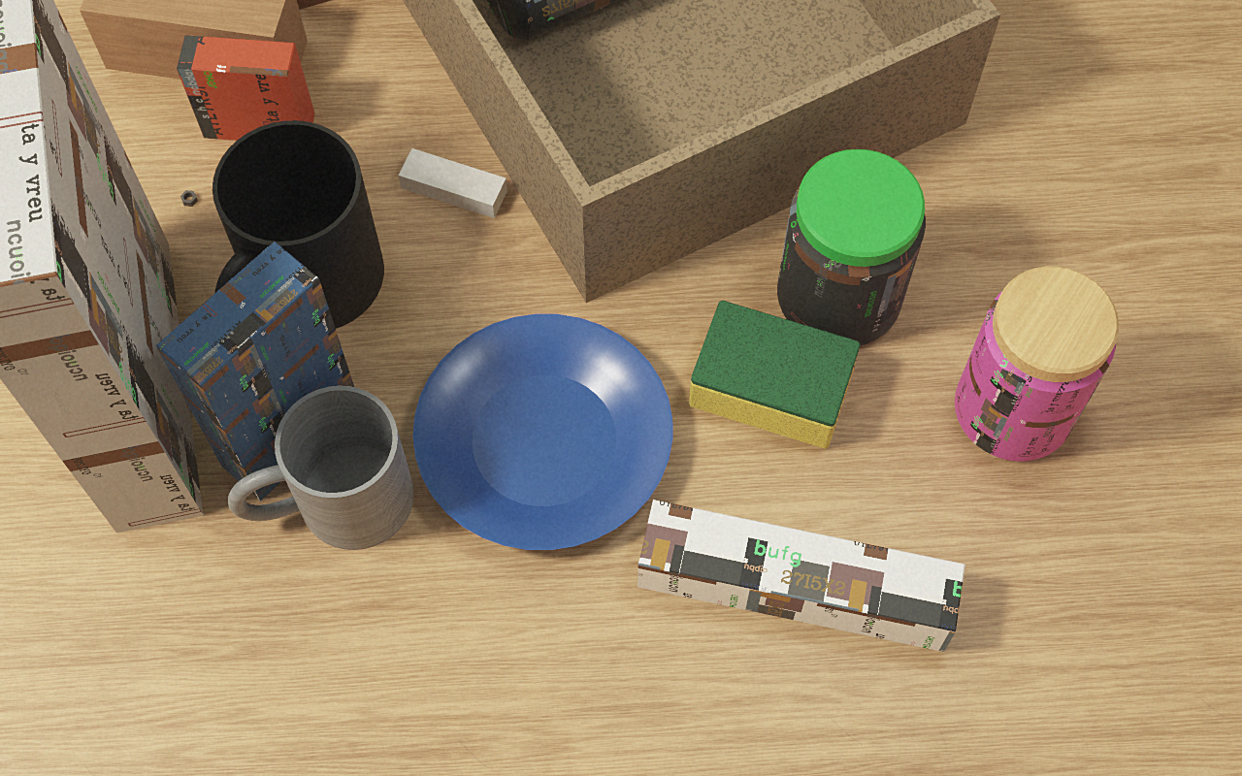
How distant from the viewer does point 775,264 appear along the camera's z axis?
3.684 ft

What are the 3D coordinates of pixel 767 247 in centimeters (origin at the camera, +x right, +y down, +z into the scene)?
(9.8, -9.4, 112.8)

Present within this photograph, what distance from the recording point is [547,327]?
1.081m

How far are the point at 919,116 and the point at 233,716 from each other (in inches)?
23.09

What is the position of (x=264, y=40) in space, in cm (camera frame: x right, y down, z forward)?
(-24.0, -23.4, 112.9)

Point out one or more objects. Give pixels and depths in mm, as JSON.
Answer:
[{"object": "jar", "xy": [851, 244], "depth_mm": 992}]

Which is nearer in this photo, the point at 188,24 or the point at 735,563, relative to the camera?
the point at 735,563

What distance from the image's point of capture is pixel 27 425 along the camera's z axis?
1.071 meters

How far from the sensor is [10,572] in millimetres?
1028

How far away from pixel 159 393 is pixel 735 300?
0.375 m

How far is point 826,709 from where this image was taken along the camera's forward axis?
0.991 m

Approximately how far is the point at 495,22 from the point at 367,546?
40.6cm

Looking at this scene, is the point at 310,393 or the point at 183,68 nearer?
the point at 310,393

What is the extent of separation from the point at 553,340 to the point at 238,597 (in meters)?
0.254

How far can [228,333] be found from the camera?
911mm

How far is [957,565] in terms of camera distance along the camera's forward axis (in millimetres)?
987

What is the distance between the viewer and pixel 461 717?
989 millimetres
